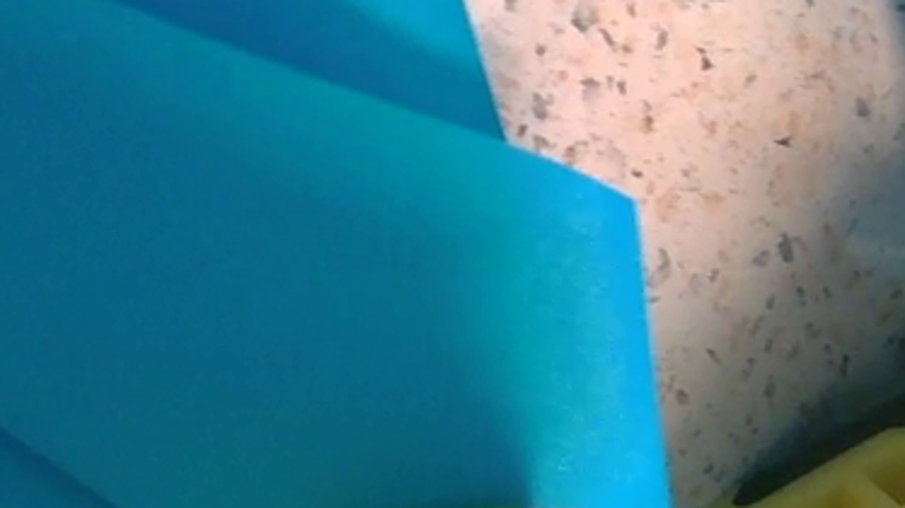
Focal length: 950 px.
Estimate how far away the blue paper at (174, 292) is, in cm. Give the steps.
Real span ≈ 3.8 cm
Endpoints: (96, 492), (266, 63)
Span in the image = √((266 − 96)² + (492 − 63)²) = 461 px
Distance from the camera = focal length × real span ÷ span in the image = 950 × 3.8 ÷ 461 = 7.8 cm
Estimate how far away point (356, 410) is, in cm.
8.6
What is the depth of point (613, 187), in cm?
11.4
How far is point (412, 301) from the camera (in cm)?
8.7
